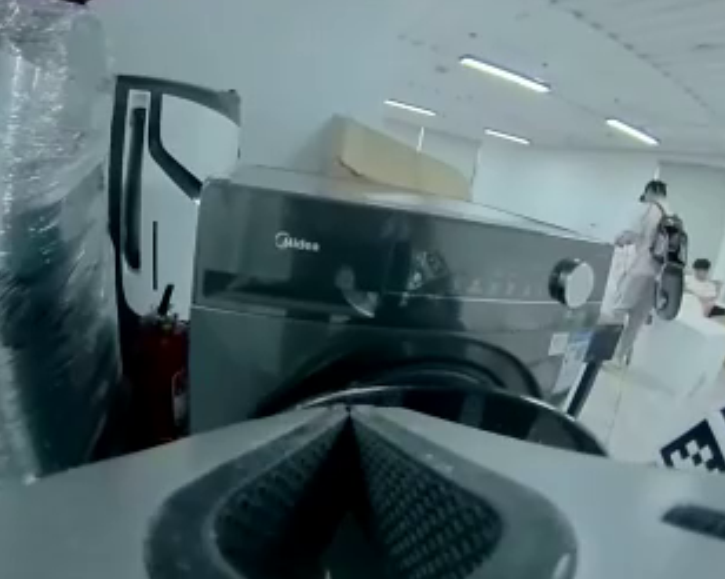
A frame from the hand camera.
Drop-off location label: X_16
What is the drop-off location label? The drop-off location label is X_16.
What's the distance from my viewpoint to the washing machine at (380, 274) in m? 0.38
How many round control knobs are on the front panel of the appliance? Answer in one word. One
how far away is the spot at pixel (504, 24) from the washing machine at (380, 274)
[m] 3.58
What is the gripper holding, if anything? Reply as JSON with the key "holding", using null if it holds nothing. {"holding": null}
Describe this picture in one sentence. A gripper is in front of a dark grey Midea washing machine in a bright white room, with a plastic-wrapped object on the left and people in the background on the right.
